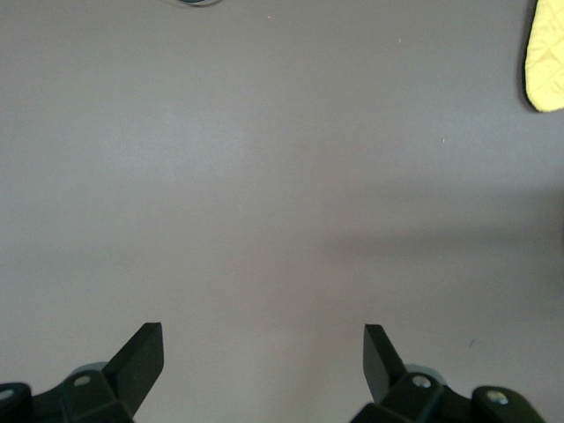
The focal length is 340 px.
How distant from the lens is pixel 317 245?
2.021ft

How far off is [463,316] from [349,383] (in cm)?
25.0

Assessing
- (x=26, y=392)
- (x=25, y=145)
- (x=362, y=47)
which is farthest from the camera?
(x=25, y=145)

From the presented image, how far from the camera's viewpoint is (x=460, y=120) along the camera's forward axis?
0.577 metres

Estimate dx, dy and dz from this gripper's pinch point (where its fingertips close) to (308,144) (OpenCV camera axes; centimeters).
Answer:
(5.2, -18.4, 42.7)

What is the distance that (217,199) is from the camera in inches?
24.03

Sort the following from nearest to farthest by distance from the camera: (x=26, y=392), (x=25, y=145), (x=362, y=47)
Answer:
(x=26, y=392) → (x=362, y=47) → (x=25, y=145)

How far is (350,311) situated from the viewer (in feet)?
2.077

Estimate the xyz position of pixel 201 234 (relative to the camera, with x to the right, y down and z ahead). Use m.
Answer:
(-0.152, 0.035, 0.621)

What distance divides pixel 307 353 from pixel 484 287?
348 mm

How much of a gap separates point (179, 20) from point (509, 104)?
1.882 ft

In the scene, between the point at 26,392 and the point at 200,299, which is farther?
the point at 200,299

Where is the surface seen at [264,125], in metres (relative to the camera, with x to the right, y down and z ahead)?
(-0.034, -0.155, 0.589)

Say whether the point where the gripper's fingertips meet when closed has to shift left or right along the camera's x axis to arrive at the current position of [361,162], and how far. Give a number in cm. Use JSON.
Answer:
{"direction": "right", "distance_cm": 14.4}

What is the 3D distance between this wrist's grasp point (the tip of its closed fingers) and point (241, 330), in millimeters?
511

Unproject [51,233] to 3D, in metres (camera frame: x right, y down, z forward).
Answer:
(-0.435, 0.035, 0.632)

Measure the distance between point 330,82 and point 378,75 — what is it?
0.080 metres

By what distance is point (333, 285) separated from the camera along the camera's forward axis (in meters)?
0.626

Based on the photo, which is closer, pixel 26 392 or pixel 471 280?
pixel 26 392

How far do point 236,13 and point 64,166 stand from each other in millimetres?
405

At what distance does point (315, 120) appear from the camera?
1.918 ft

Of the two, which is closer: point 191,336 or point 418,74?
point 418,74

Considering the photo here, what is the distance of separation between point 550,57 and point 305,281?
544 millimetres

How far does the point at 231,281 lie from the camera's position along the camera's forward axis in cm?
63.2

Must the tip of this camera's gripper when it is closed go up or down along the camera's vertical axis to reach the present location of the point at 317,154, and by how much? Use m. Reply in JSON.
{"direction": "up", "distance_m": 0.167}

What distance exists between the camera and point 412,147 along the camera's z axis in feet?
1.923

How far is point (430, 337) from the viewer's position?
63.6cm
